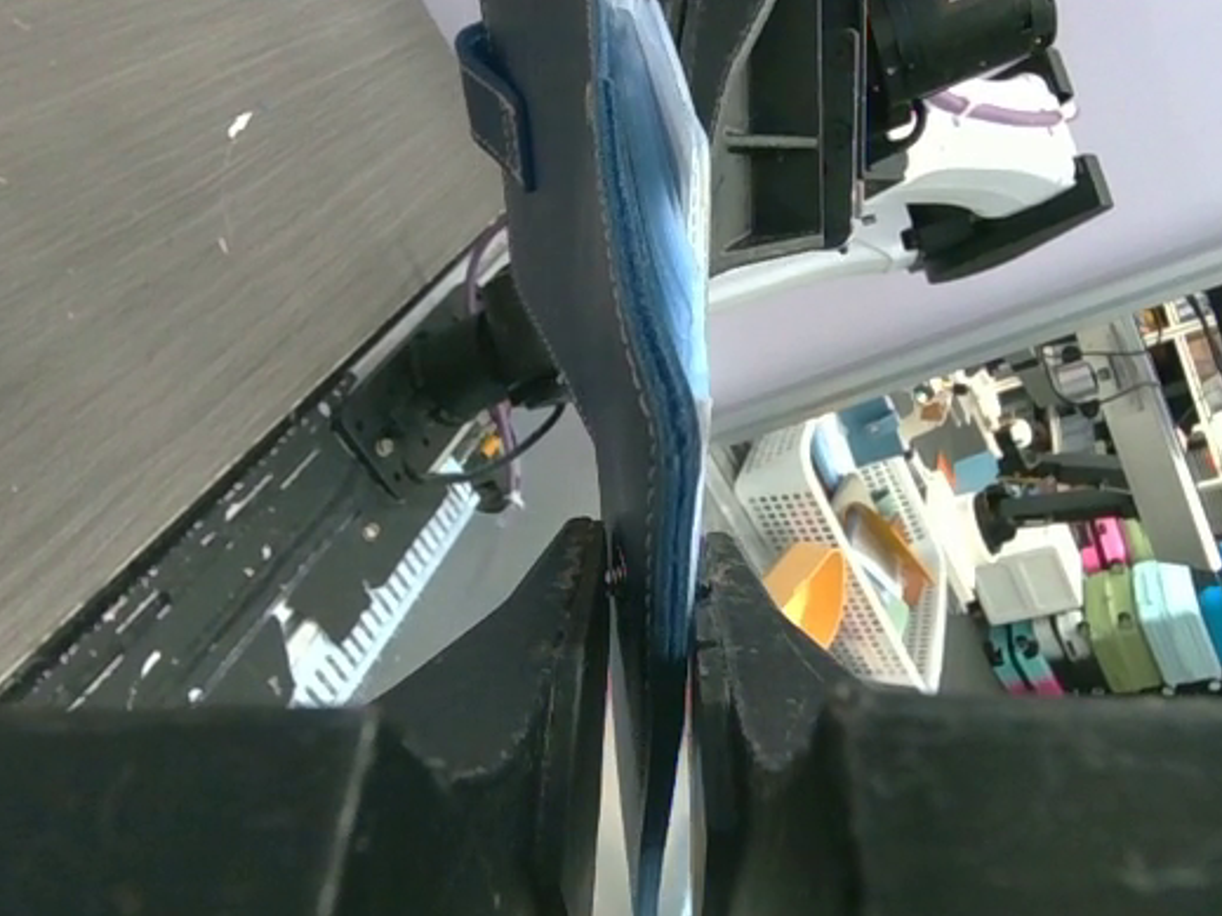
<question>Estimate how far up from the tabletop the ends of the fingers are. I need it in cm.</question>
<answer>36.9 centimetres</answer>
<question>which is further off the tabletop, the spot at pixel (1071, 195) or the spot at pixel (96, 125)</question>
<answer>the spot at pixel (1071, 195)</answer>
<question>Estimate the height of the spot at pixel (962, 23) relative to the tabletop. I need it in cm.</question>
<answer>41.7 centimetres</answer>
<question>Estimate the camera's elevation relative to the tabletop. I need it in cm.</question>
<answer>44.6 centimetres</answer>
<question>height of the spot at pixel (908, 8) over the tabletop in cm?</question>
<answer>40.6 centimetres</answer>
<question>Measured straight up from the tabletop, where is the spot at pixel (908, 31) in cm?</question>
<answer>40.3 centimetres</answer>
